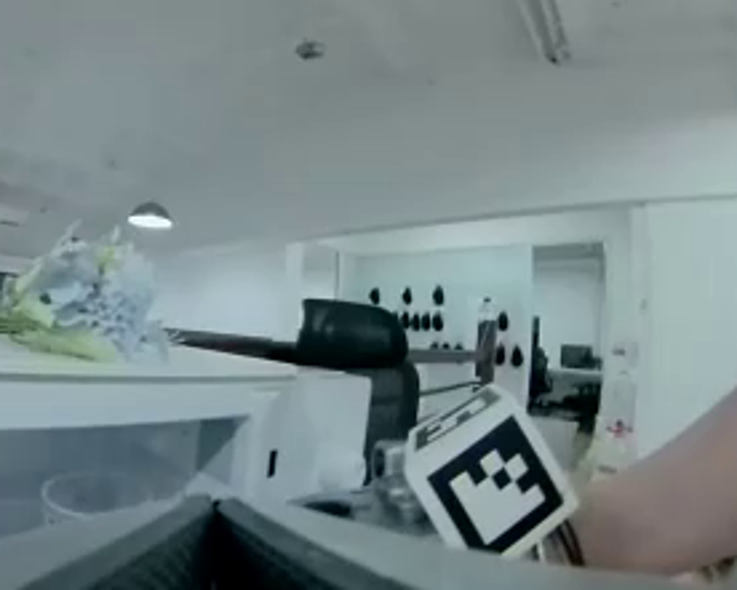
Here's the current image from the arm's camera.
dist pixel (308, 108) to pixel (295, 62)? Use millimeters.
836
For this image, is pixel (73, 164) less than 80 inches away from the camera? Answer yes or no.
No
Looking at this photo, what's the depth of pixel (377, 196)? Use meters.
3.954
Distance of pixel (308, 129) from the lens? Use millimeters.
4256
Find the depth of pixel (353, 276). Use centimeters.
592.3
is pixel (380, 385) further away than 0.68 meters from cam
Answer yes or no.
Yes
